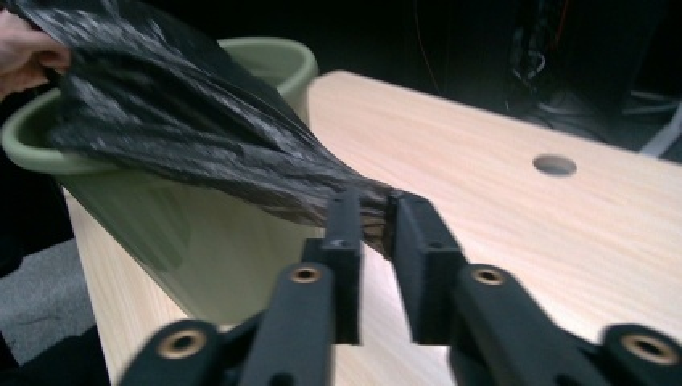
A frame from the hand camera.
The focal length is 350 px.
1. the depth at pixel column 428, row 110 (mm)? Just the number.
614
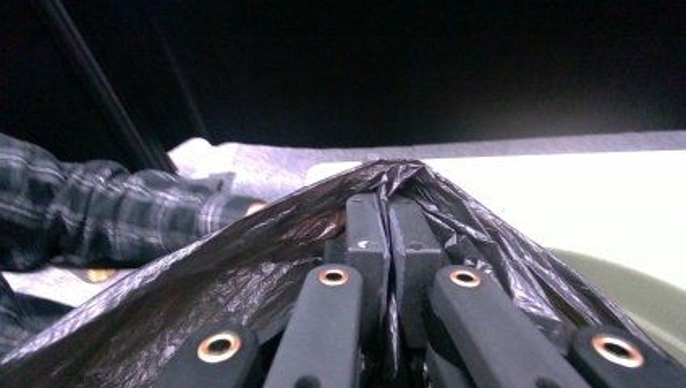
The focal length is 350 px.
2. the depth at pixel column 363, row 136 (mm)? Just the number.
1330
